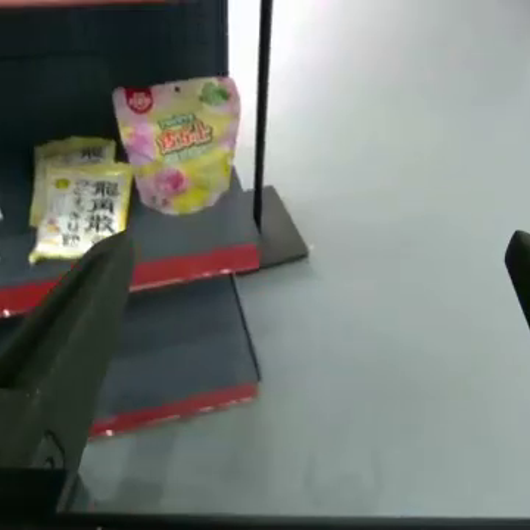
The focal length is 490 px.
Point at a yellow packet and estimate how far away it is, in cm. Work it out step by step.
Location: (87, 190)
Edges: (44, 213), (127, 213)
Apparent size = 127 - 44 = 83 px
Actual size ≈ 11.6 cm
Depth = focal length · actual size / apparent size = 490 · 11.6 / 83 = 68.5 cm
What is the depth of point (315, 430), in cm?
111.5
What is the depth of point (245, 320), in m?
1.16
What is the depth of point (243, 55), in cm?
186.0
